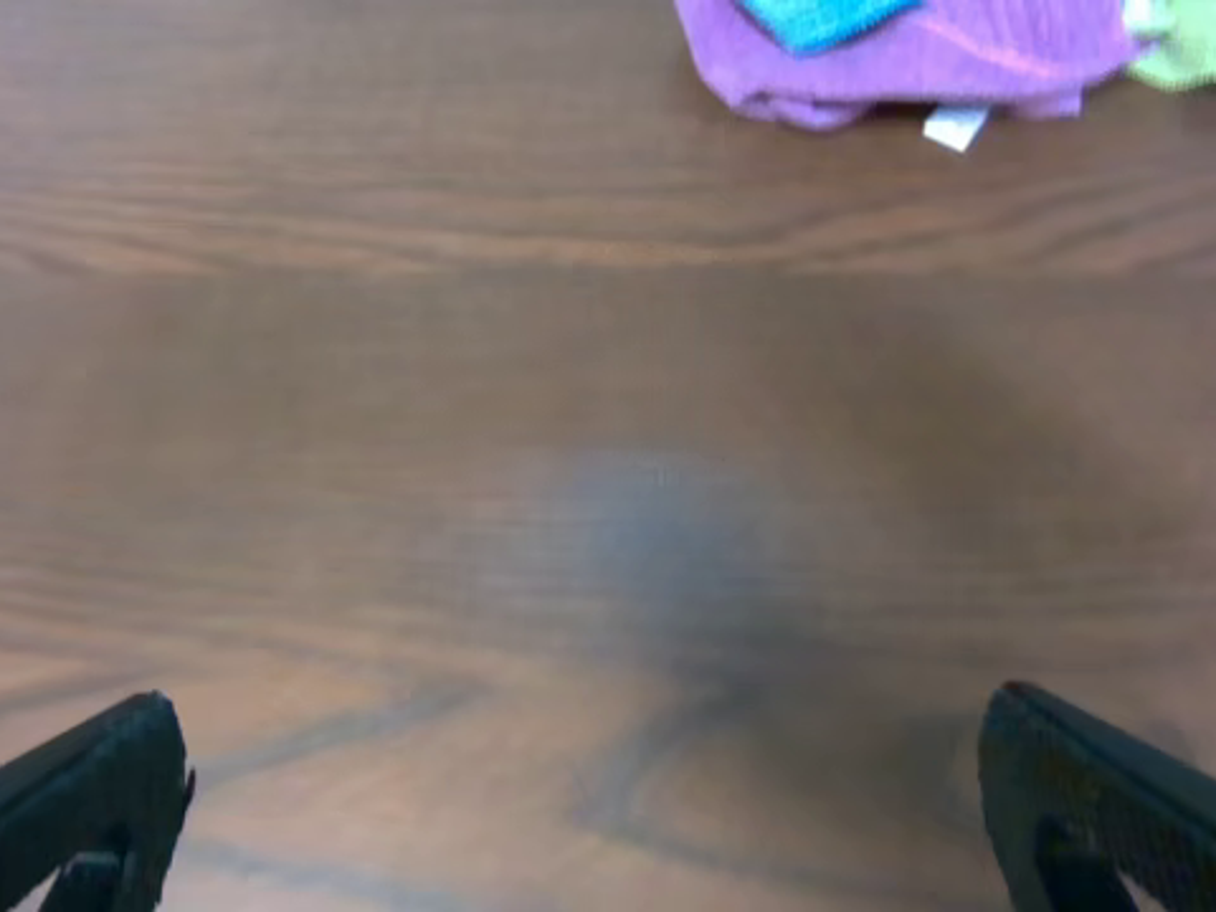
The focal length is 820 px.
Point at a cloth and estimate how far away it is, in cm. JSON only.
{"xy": [969, 51], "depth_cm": 34.3}
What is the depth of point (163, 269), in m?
0.37
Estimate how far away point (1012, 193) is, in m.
0.36
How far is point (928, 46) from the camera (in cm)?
34.3
